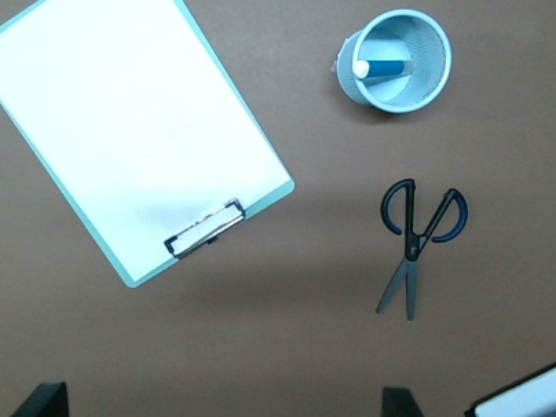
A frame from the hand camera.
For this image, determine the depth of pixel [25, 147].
Along the camera's viewing axis, pixel [25, 147] is 568 millimeters out.

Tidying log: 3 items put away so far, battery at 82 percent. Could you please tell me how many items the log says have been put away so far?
The log says 3 items have been put away so far.

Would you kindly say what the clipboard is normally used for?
Holding paper for writing

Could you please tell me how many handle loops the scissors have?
Two

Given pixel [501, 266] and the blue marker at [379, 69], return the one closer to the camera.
Pixel [501, 266] and the blue marker at [379, 69] differ in depth, and the closer of them is the blue marker at [379, 69].

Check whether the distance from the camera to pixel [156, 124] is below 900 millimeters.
Yes

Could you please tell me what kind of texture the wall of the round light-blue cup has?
A mesh texture

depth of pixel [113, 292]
The z-distance from the camera to pixel [113, 292] is 602 millimeters.

